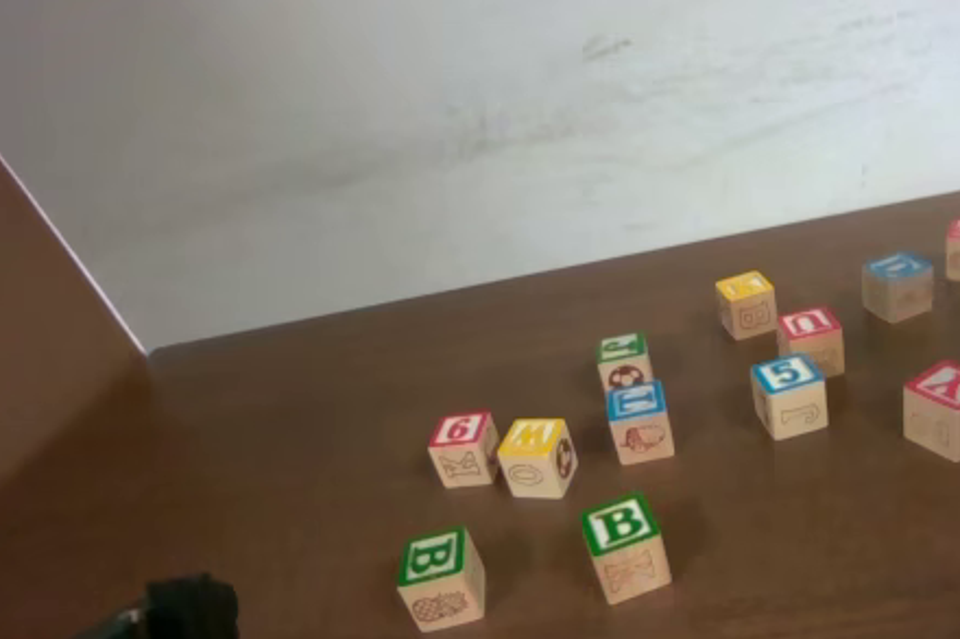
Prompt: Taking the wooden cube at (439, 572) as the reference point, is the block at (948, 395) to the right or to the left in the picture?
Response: right

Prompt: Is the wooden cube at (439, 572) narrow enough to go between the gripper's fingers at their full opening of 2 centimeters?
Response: no

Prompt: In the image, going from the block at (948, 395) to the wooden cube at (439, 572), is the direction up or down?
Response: down

